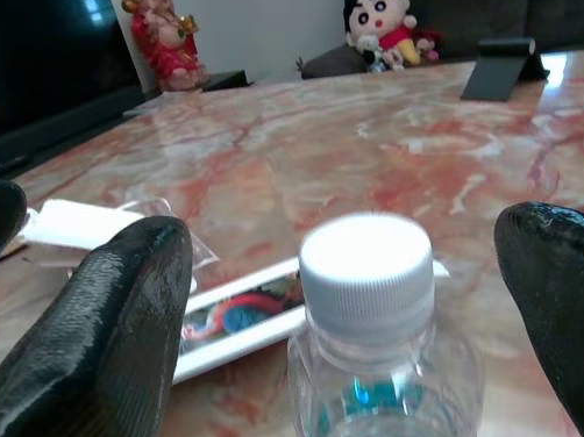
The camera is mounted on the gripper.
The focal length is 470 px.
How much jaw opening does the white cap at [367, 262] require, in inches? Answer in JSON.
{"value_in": 1.1}
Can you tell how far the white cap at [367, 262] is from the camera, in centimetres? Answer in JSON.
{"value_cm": 9.8}
